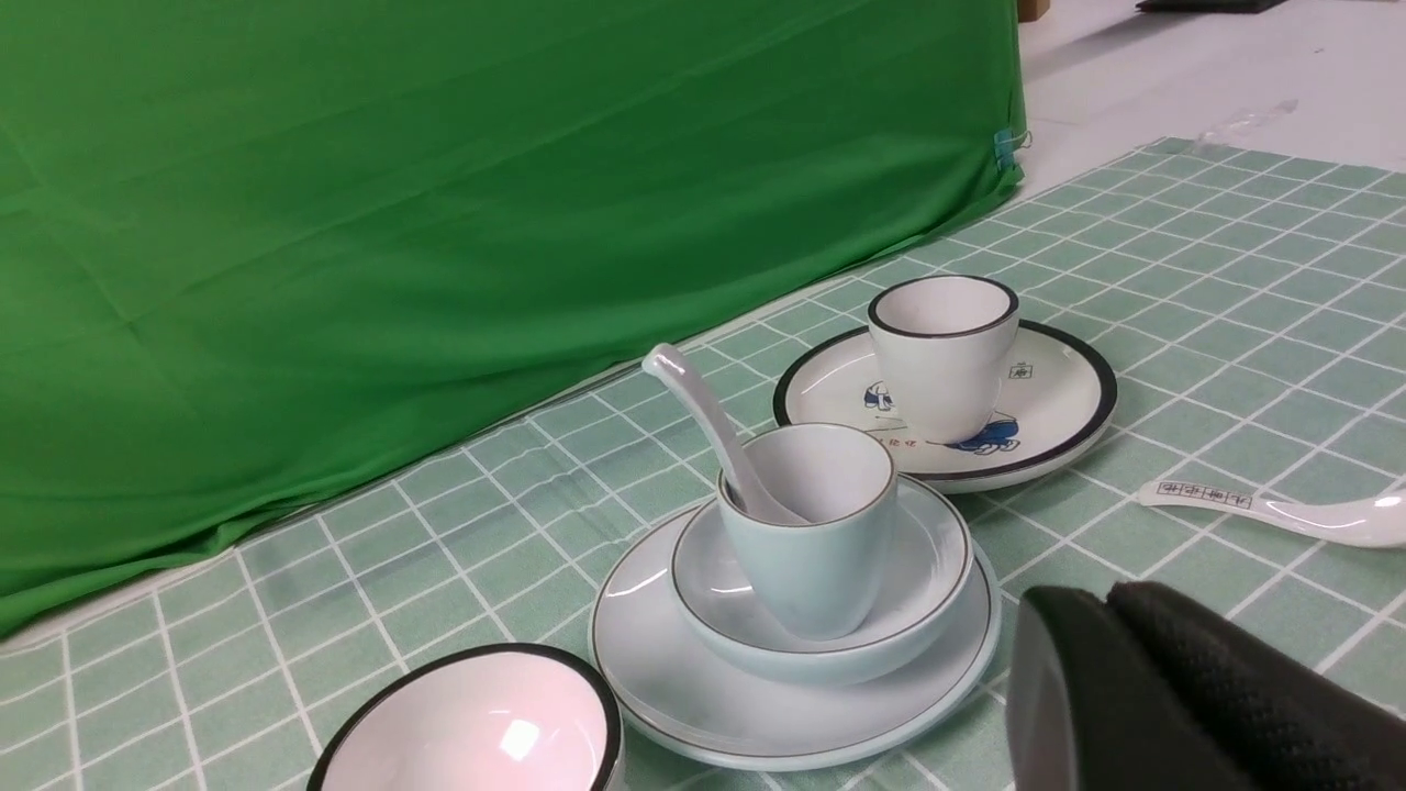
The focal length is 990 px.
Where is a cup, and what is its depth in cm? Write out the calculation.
Pixel: (945, 322)
Endpoints: (943, 275), (943, 443)
Apparent span = 443 − 275 = 168 px
Actual span ≈ 9.4 cm
Distance from the camera = focal length × actual span / apparent span = 990 × 9.4 / 168 = 55.4 cm
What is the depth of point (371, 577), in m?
0.541
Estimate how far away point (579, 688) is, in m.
0.375
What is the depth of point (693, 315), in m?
0.735
